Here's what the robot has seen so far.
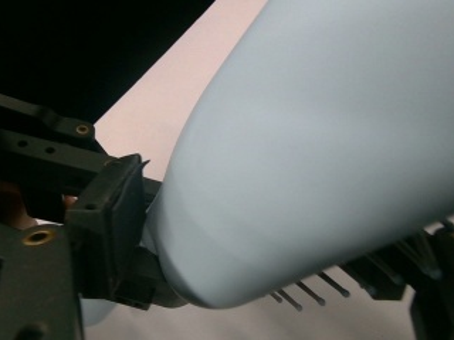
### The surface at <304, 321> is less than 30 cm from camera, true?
Yes

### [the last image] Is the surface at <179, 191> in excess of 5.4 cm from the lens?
Yes

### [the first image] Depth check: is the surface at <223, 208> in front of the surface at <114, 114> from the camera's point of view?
Yes

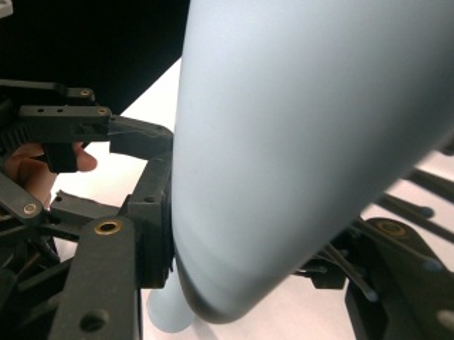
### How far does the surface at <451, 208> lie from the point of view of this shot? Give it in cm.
About 16.9 cm

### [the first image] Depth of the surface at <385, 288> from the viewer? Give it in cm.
About 7.5 cm

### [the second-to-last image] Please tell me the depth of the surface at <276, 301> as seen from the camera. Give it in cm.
About 15.3 cm

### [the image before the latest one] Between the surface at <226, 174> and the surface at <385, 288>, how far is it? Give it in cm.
About 4.7 cm

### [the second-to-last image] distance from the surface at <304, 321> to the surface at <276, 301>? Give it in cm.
About 1.6 cm

